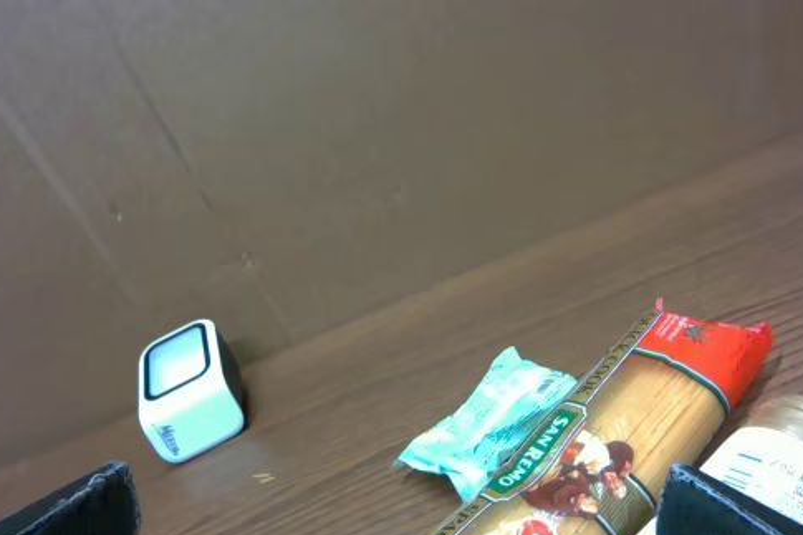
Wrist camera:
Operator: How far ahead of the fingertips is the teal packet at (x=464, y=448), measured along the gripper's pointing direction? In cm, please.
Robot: Approx. 20.1 cm.
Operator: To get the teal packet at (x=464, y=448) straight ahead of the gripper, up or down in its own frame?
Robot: Down.
